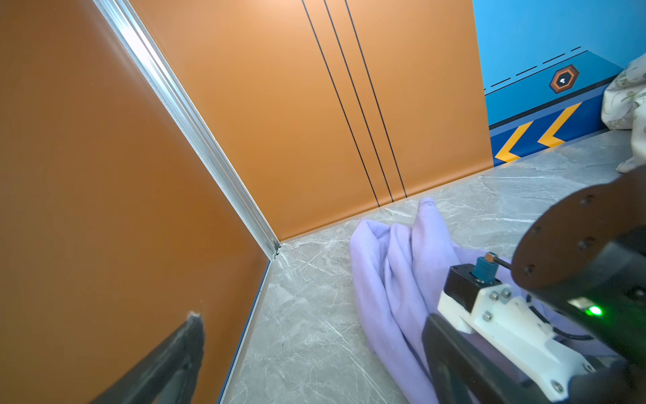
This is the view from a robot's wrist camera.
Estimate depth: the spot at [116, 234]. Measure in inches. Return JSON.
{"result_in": 13.7}

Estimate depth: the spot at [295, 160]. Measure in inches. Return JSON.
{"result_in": 23.0}

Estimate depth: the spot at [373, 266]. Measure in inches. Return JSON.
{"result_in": 12.7}

